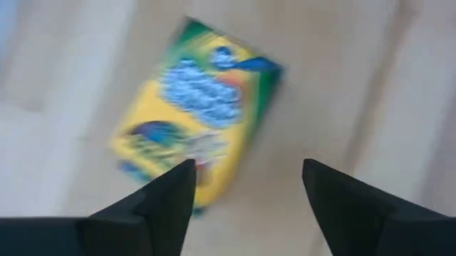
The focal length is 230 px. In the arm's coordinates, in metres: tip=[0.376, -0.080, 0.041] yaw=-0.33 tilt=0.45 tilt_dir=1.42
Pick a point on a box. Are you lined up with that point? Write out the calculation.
Box: pixel (200, 107)
Where the gripper would land: (251, 164)
Error right in the image ≈ -0.029 m
Error up in the image ≈ 0.035 m
Image right, in the arm's axes = (cos(yaw), sin(yaw)) = (cos(-0.33), sin(-0.33)) = (0.946, -0.324)
Image up, in the arm's axes = (-sin(yaw), cos(yaw)) = (0.324, 0.946)
Move = error right · image right + error up · image up = -0.029 · (0.946, -0.324) + 0.035 · (0.324, 0.946) = (-0.016, 0.043) m
Goal = tip + move = (0.376, -0.080) + (-0.016, 0.043) = (0.360, -0.037) m
Length of the move = √((-0.016)² + 0.043²) = 0.046 m
Lined up (within 0.02 m)? 0.046 ≥ 0.02, so no
